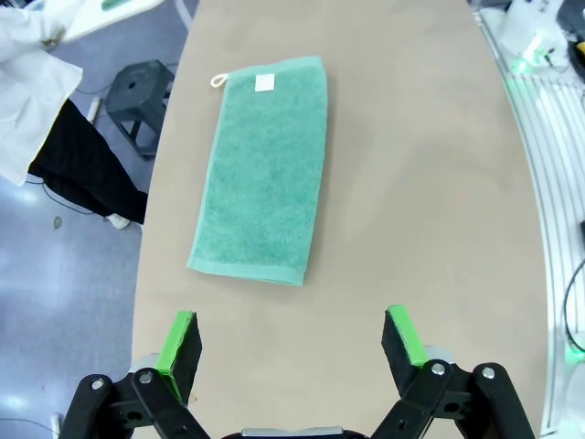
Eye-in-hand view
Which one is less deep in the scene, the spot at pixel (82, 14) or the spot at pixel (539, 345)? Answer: The spot at pixel (539, 345).
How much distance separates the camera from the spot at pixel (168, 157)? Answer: 51.3 cm.
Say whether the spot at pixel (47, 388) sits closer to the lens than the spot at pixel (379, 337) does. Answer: Nope.
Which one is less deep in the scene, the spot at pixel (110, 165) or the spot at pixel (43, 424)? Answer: The spot at pixel (110, 165).
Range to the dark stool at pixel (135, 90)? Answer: 122.9 cm.
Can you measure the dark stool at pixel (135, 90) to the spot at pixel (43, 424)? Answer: 194.7 cm.
